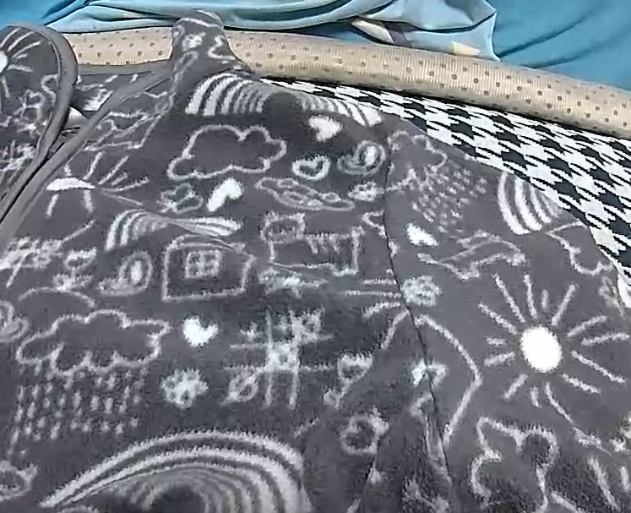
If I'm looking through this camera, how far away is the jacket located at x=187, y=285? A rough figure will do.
The camera is separated from the jacket located at x=187, y=285 by 21 cm.
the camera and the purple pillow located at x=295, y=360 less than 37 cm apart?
I can't spot any purple pillow.
